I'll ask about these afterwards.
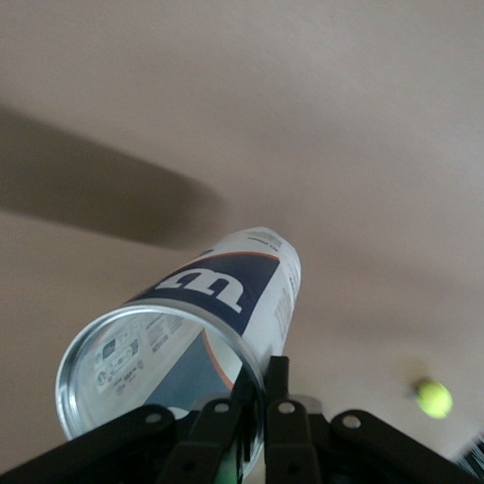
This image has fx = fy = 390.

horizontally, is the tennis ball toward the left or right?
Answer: right
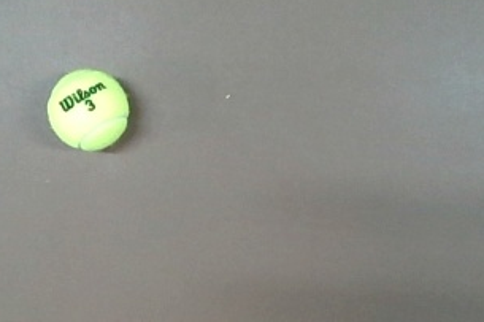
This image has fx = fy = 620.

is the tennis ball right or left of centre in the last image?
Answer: left
